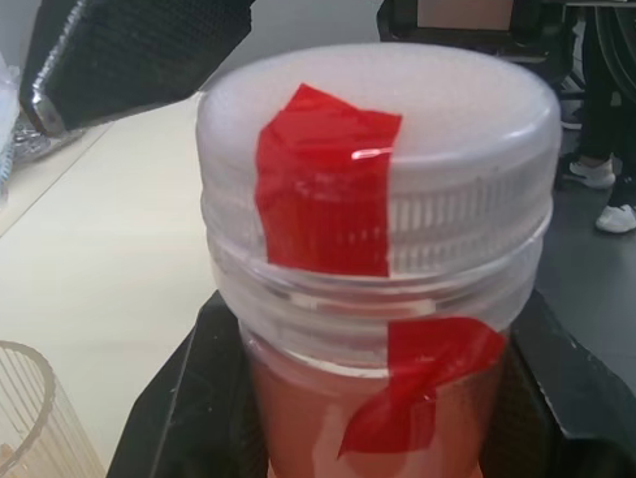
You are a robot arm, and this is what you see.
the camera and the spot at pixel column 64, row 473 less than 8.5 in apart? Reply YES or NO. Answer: YES.
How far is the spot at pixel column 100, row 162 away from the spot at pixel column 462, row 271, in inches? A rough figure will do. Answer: Best guess: 20 in.
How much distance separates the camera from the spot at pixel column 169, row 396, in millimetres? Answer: I'd say 60 mm.
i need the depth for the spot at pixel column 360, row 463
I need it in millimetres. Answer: Its depth is about 61 mm.
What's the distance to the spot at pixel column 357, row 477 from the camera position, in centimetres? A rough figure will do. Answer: Around 6 cm.
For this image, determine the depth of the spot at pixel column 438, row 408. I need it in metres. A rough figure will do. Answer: The camera is 0.06 m from the spot at pixel column 438, row 408.
